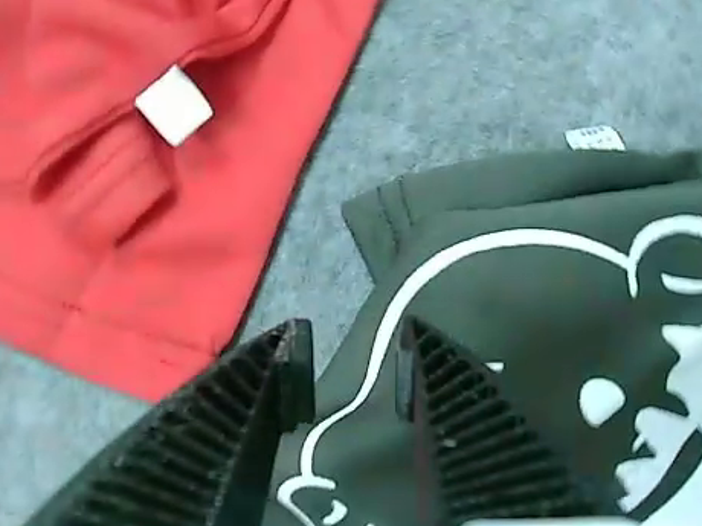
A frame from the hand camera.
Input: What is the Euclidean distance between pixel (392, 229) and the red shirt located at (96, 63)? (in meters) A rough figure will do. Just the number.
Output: 0.09
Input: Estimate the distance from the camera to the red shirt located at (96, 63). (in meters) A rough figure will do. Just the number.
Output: 0.18
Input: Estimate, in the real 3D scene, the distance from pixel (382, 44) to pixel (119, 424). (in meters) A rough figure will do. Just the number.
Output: 0.13
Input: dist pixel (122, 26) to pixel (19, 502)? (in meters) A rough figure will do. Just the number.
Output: 0.13
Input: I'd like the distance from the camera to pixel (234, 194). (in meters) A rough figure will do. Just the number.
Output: 0.20
